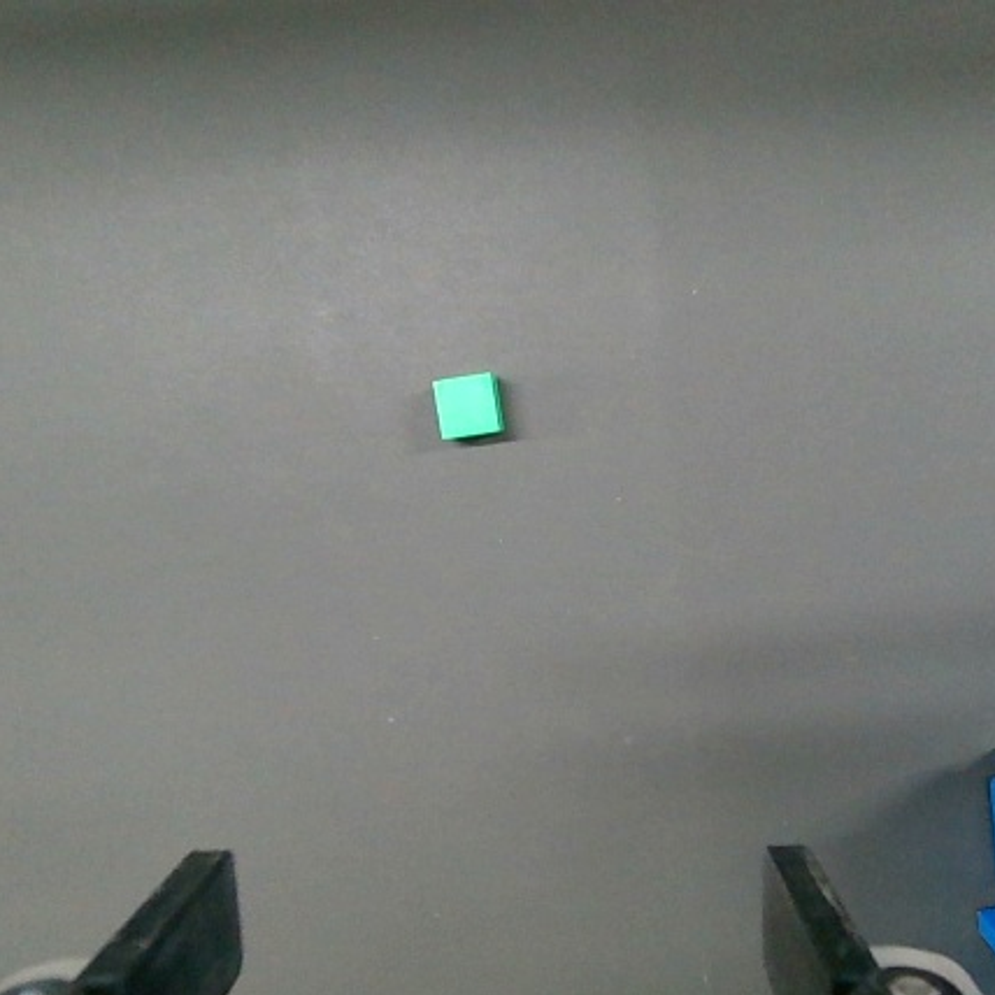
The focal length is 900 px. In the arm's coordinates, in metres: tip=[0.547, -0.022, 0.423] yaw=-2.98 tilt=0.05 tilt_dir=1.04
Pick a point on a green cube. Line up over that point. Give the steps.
Green cube: at (468, 401)
Where the gripper would land: (567, 579)
Offset right in the image ≈ -0.057 m
Offset up in the image ≈ 0.114 m
Image right, in the arm's axes = (cos(yaw), sin(yaw)) = (cos(-2.98), sin(-2.98)) = (-0.987, -0.161)
Image up, in the arm's axes = (-sin(yaw), cos(yaw)) = (0.161, -0.987)
Move = offset right * image right + offset up * image up = -0.057 * (-0.987, -0.161) + 0.114 * (0.161, -0.987) = (0.075, -0.103) m
New position = tip + move = (0.547, -0.022) + (0.075, -0.103) = (0.622, -0.125) m
Length of the move = sqrt(0.075^2 + (-0.103)^2) = 0.127 m
Lined up to begin with (within 0.02 m)? 0.127 >= 0.02, so no
